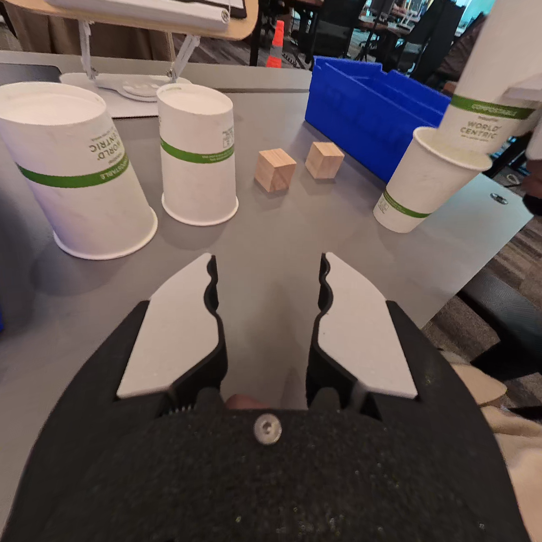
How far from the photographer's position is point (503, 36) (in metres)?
0.181

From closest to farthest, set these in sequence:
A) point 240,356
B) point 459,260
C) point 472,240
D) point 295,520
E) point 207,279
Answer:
point 295,520
point 207,279
point 240,356
point 459,260
point 472,240

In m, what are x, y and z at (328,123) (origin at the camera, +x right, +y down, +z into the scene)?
(0.115, -0.293, 0.453)

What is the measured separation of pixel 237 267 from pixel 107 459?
19.4 centimetres

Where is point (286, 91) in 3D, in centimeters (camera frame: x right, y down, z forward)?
(4.1, -47.4, 60.1)

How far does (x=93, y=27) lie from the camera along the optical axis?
97.8 cm

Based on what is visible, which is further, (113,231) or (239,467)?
(113,231)

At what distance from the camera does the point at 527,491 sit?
0.179 meters

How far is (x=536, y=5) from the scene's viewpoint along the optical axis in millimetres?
164

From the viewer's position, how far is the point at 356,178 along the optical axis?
1.293 ft

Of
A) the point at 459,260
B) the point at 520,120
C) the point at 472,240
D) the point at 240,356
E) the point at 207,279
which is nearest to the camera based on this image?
the point at 207,279

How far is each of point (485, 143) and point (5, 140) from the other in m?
0.387

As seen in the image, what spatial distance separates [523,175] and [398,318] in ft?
13.084

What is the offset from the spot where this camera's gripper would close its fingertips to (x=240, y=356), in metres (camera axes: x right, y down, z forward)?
(-0.023, 0.079, 0.040)

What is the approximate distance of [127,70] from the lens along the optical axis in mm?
464

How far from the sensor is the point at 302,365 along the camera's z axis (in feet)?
0.621

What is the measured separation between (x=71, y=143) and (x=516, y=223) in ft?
2.075

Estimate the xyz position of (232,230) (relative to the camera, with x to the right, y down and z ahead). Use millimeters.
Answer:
(-45, -47, 264)

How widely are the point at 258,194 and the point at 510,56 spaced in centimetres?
25.6

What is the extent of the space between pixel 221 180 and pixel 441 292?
0.283m

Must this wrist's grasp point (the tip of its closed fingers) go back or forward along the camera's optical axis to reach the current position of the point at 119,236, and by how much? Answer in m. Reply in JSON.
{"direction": "forward", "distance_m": 0.060}

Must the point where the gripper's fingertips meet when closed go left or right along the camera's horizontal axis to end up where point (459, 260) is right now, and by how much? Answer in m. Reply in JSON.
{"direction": "right", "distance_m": 0.263}

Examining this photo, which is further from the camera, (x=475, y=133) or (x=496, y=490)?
(x=475, y=133)

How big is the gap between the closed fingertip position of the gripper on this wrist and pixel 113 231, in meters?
0.148

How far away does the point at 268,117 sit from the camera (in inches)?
18.49

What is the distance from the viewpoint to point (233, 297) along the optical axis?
0.213 metres

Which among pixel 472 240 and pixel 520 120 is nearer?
pixel 520 120
